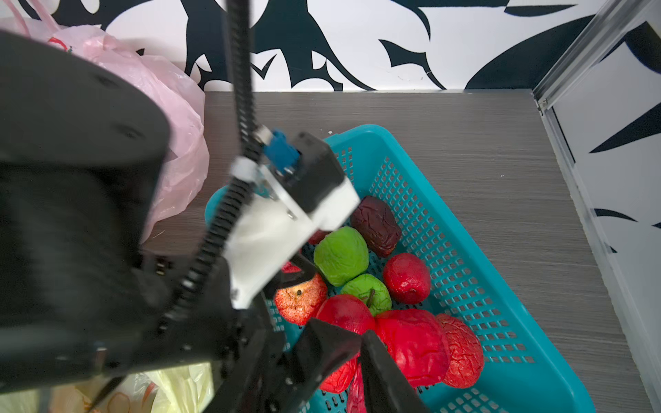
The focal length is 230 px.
**Question:** Euclidean distance, fingertips → the green fruit at (341, 251)? Tell me briefly.
**Answer:** Close to 8 in.

